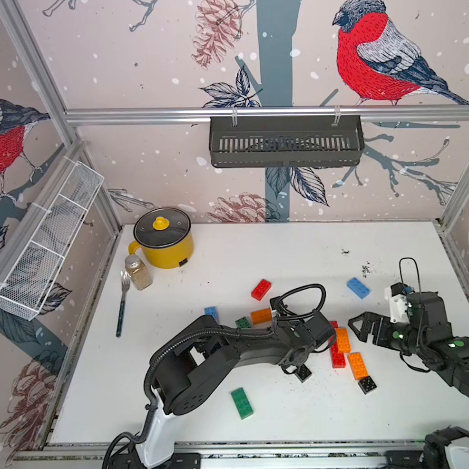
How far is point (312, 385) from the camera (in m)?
0.872
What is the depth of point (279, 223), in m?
1.272
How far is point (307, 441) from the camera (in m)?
0.806
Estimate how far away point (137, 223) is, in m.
1.079
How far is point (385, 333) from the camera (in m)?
0.744
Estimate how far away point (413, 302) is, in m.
0.664
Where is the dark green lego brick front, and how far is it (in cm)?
(244, 409), 82.2 cm
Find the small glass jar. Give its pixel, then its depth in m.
(140, 276), 1.016 m
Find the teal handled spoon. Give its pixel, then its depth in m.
(125, 279), 1.071 m
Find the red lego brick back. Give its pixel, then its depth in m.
(261, 289), 1.032 m
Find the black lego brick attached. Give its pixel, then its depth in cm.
(367, 385), 85.1 cm
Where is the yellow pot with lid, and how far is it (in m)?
(163, 234), 1.134 m
